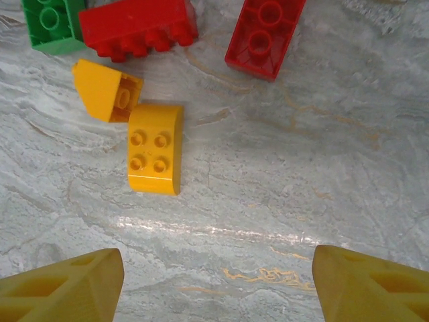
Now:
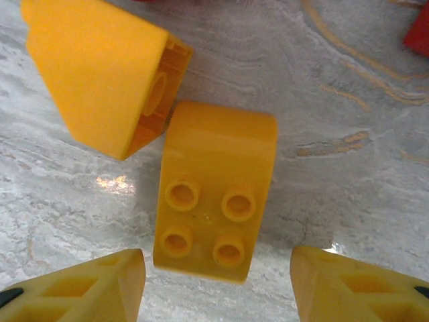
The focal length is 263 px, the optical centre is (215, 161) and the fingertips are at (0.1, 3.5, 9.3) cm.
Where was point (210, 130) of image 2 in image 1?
[148, 111]
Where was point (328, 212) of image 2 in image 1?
[218, 153]
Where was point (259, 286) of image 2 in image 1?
[191, 203]
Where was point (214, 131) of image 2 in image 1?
[149, 112]
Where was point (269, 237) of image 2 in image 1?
[191, 172]
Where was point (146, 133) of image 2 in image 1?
[121, 117]
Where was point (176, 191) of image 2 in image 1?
[133, 138]
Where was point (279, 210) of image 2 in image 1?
[194, 155]
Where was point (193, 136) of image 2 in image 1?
[140, 114]
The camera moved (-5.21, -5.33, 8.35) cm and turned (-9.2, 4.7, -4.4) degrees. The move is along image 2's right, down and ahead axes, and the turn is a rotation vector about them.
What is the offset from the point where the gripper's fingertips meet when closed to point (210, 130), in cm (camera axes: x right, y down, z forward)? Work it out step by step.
Same point in image 1: (148, 111)
Lens distortion: small
With the camera's turn undone = (148, 111) rotated by (9.2, -4.7, 4.4) degrees = (127, 57)
Shift in x = 127 - 210 = -83 px
Pixels from centre = 127 - 215 = -88 px
Depth = (focal length * move right - pixels from centre * move ahead) / shift = (263 * (-5.21) - (-88) * 8.35) / (-83) = (-1370.23 - (-734.8)) / (-83) = -635.43 / (-83) = 7.7 cm
Right of the camera = (x - centre x) * depth / focal length = (210 - 215) * 7.7 / 263 = -0.1 cm
Down from the camera = (y - centre y) * depth / focal length = (130 - 161) * 7.7 / 263 = -0.9 cm
From the fingertips = (right, down, depth) - fingertips = (-0.1, -0.9, 7.7) - (0.1, 3.5, 9.3) = (-0.2, -4.4, -1.6) cm
Is that point where the fingertips would close? no
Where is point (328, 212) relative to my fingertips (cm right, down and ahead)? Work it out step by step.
Same point in image 1: (218, 153)
Lens distortion: small
With the camera's turn undone = (218, 153) rotated by (9.2, -4.7, 4.4) degrees = (198, 110)
Shift in x = 198 - 328 = -130 px
Pixels from centre = 198 - 215 = -17 px
Depth = (focal length * move right - pixels from centre * move ahead) / shift = (263 * (-5.21) - (-17) * 8.35) / (-130) = (-1370.23 - (-141.95)) / (-130) = -1228.28 / (-130) = 9.4 cm
Right of the camera = (x - centre x) * depth / focal length = (328 - 215) * 9.4 / 263 = 4.0 cm
Down from the camera = (y - centre y) * depth / focal length = (212 - 161) * 9.4 / 263 = 1.8 cm
From the fingertips = (right, down, depth) - fingertips = (4.0, 1.8, 9.4) - (0.1, 3.5, 9.3) = (3.9, -1.7, 0.1) cm
Is that point where the fingertips would close? maybe
